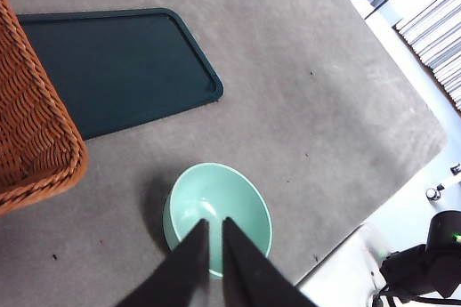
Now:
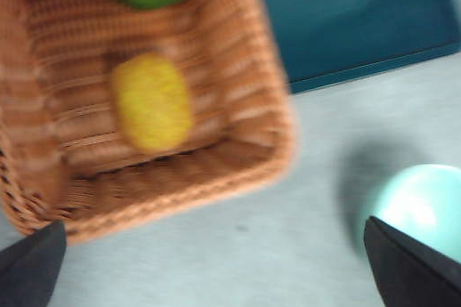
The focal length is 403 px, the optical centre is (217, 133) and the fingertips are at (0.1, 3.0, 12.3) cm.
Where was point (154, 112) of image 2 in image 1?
out of view
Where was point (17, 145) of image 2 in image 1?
out of view
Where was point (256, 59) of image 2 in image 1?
[41, 97]
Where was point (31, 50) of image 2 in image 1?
out of view
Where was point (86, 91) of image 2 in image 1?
out of view
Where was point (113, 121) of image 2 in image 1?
out of view
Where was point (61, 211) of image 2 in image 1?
out of view
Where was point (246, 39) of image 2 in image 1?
[30, 85]
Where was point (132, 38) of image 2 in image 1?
out of view
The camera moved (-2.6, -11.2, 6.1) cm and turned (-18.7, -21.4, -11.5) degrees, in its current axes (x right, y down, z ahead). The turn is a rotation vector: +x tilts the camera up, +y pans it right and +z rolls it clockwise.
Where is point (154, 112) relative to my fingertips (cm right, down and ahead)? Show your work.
Same point in image 1: out of view, so can't triangulate
Estimated depth: about 26.9 cm
Right of the camera = (x - centre x) * depth / focal length = (154 - 217) * 26.9 / 403 = -4.2 cm
Down from the camera = (y - centre y) * depth / focal length = (112 - 133) * 26.9 / 403 = -1.4 cm
Offset = (right, down, depth) - fingertips = (-4.2, -1.4, 26.9) - (0.1, 3.0, 12.3) = (-4.3, -4.4, 14.6) cm
Between the fingers? no
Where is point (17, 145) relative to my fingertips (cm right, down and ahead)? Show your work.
Same point in image 1: out of view, so can't triangulate
Estimated depth: about 24.8 cm
Right of the camera = (x - centre x) * depth / focal length = (17 - 217) * 24.8 / 403 = -12.3 cm
Down from the camera = (y - centre y) * depth / focal length = (145 - 133) * 24.8 / 403 = 0.7 cm
Offset = (right, down, depth) - fingertips = (-12.3, 0.7, 24.8) - (0.1, 3.0, 12.3) = (-12.4, -2.3, 12.5) cm
Between the fingers? no
